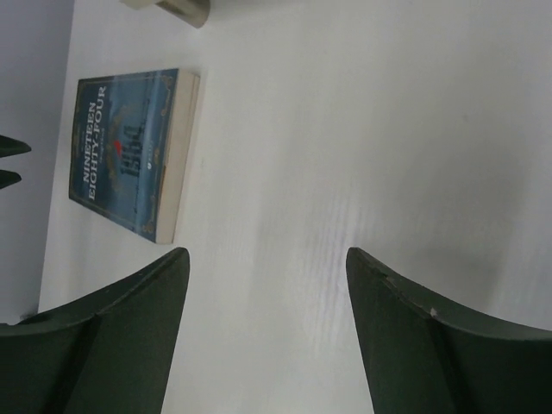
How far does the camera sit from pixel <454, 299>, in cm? ~15.0 centimetres
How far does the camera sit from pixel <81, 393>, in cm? ~6.7 centimetres
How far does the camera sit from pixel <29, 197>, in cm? ~55.5 centimetres
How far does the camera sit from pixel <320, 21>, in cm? ~20.4 centimetres
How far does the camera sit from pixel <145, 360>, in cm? ~9.9 centimetres
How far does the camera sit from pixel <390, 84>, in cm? ~17.4 centimetres
